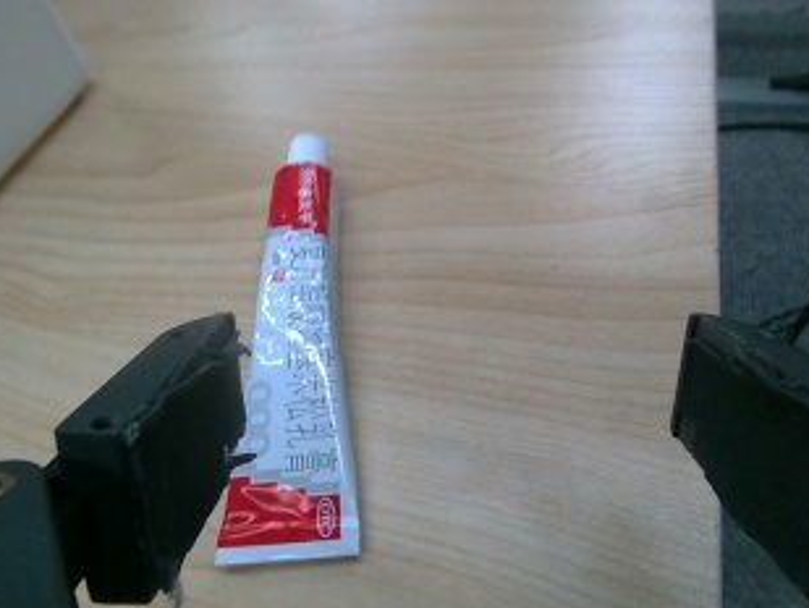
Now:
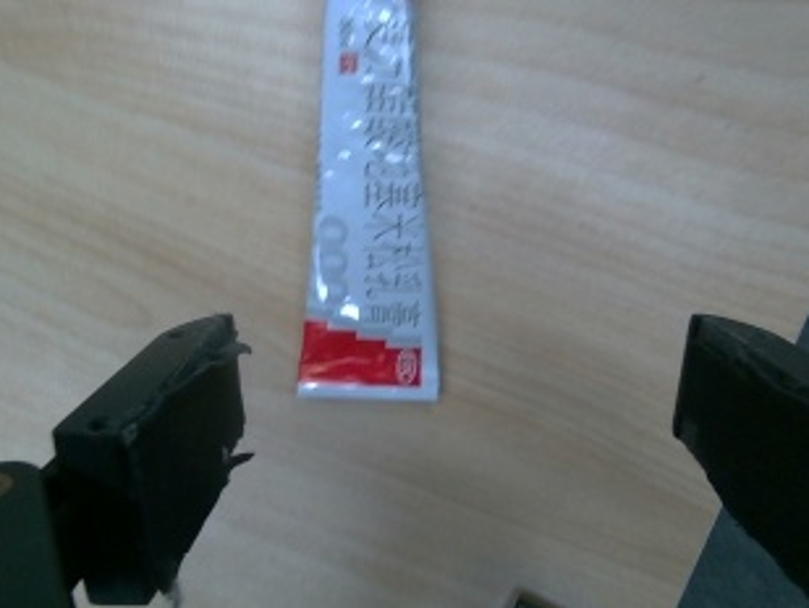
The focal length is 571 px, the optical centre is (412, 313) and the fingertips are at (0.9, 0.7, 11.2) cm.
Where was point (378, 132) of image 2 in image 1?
[298, 315]
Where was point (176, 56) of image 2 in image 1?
[163, 308]
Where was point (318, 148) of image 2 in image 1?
[251, 333]
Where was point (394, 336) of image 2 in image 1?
[312, 484]
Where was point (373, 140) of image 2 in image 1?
[294, 321]
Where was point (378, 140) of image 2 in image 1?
[298, 320]
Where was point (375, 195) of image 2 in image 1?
[295, 359]
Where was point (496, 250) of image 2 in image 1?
[410, 408]
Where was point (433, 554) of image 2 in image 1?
out of view
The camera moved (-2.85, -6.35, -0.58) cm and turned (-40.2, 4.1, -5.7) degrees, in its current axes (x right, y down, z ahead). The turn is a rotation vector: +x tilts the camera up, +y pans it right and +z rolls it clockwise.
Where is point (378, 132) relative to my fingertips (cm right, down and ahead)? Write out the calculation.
Match in image 1: (298, 315)
Lens distortion: small
With the camera's turn undone = (298, 315) rotated by (40.2, -4.1, 5.7) degrees = (235, -192)
Disparity in y = -192 - 132 = -324 px
Pixels from centre = -192 - 313 = -505 px
Depth = (focal length × move down - pixels from centre × move ahead) / disparity = (571 × (-6.35) - (-505) × (-0.58)) / (-324) = (-3625.85 - 292.9) / (-324) = -3918.75 / (-324) = 12.1 cm
Right of the camera = (x - centre x) × depth / focal length = (378 - 412) × 12.1 / 571 = -0.7 cm
Down from the camera = (y - centre y) × depth / focal length = (132 - 313) × 12.1 / 571 = -3.8 cm
Offset = (right, down, depth) - fingertips = (-0.7, -3.8, 12.1) - (0.9, 0.7, 11.2) = (-1.6, -4.5, 0.9) cm
Would the fingertips close on that exact spot? no
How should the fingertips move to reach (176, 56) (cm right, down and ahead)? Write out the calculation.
Match in image 1: (163, 308)
Lens distortion: small
With the camera's turn undone = (163, 308) rotated by (40.2, -4.1, 5.7) degrees = (40, -234)
Disparity in y = -234 - 56 = -290 px
Pixels from centre = -234 - 313 = -547 px
Depth = (focal length × move down - pixels from centre × move ahead) / disparity = (571 × (-6.35) - (-547) × (-0.58)) / (-290) = (-3625.85 - 317.26) / (-290) = -3943.11 / (-290) = 13.6 cm
Right of the camera = (x - centre x) × depth / focal length = (176 - 412) × 13.6 / 571 = -5.6 cm
Down from the camera = (y - centre y) × depth / focal length = (56 - 313) × 13.6 / 571 = -6.1 cm
Offset = (right, down, depth) - fingertips = (-5.6, -6.1, 13.6) - (0.9, 0.7, 11.2) = (-6.5, -6.8, 2.4) cm
Would the fingertips close on that exact spot? no
